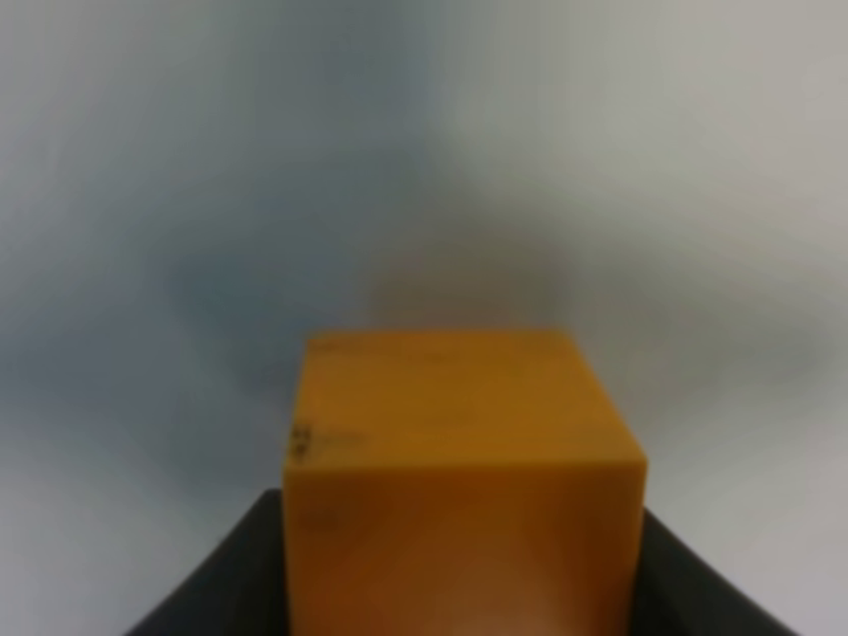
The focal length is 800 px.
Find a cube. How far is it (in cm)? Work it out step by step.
Location: (464, 478)
Opposite edges: (284, 483), (644, 483)
Span in pixels = 644 - 284 = 360 px
Physical span ≈ 4.2 cm
Depth = focal length × physical span / span in pixels = 800 × 4.2 / 360 = 9.3 cm
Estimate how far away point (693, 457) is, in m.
0.155
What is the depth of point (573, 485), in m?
0.095
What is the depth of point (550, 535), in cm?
9.6
